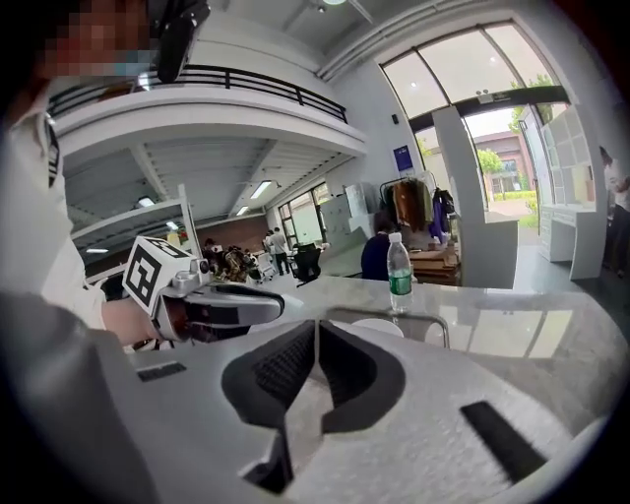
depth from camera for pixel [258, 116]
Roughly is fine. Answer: The depth is 139 cm.
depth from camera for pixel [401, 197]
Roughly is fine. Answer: The depth is 229 cm.
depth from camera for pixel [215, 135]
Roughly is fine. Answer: The depth is 126 cm.
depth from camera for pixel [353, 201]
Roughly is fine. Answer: The depth is 304 cm.
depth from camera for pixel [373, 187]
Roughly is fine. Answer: The depth is 303 cm.
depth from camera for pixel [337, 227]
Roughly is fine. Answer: The depth is 357 cm.
